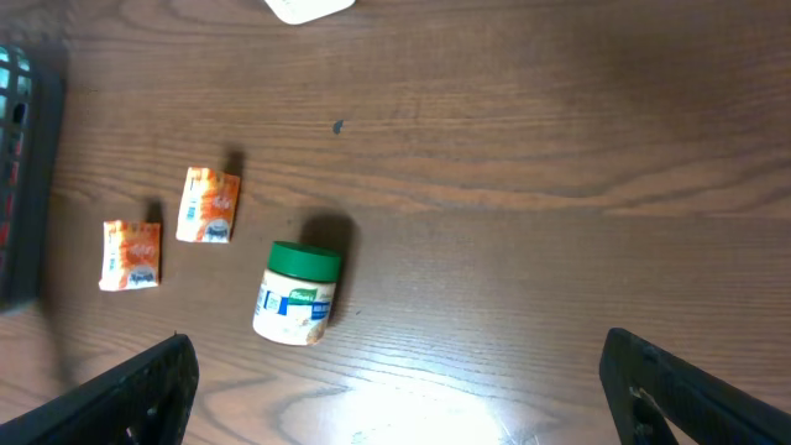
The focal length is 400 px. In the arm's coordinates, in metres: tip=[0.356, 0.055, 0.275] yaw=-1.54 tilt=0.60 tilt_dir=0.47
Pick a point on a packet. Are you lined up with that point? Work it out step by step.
Packet: pixel (130, 265)
Where the gripper would land if lowered straight down: (478, 291)
Offset right in the image ≈ -0.365 m
Offset up in the image ≈ 0.020 m
Image right, in the arm's axes = (cos(yaw), sin(yaw)) = (cos(-1.54), sin(-1.54)) = (0.031, -1.000)
Image up, in the arm's axes = (-sin(yaw), cos(yaw)) = (1.000, 0.031)
Move = offset right × image right + offset up × image up = -0.365 × (0.031, -1.000) + 0.020 × (1.000, 0.031) = (0.009, 0.366) m
Target = tip + move = (0.356, 0.055) + (0.009, 0.366) = (0.365, 0.421) m
Distance to move = √(0.009² + 0.366²) = 0.366 m
Lined up (within 0.02 m)? 0.366 ≥ 0.02, so no
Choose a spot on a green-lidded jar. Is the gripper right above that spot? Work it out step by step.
Green-lidded jar: pixel (303, 267)
Where the gripper would land if lowered straight down: (478, 291)
Offset right in the image ≈ -0.144 m
Offset up in the image ≈ 0.020 m
Image right, in the arm's axes = (cos(yaw), sin(yaw)) = (cos(-1.54), sin(-1.54)) = (0.031, -1.000)
Image up, in the arm's axes = (-sin(yaw), cos(yaw)) = (1.000, 0.031)
Move = offset right × image right + offset up × image up = -0.144 × (0.031, -1.000) + 0.020 × (1.000, 0.031) = (0.016, 0.145) m
Target = tip + move = (0.356, 0.055) + (0.016, 0.145) = (0.372, 0.200) m
Distance to move = √(0.016² + 0.145²) = 0.146 m
Lined up (within 0.02 m)? 0.146 ≥ 0.02, so no
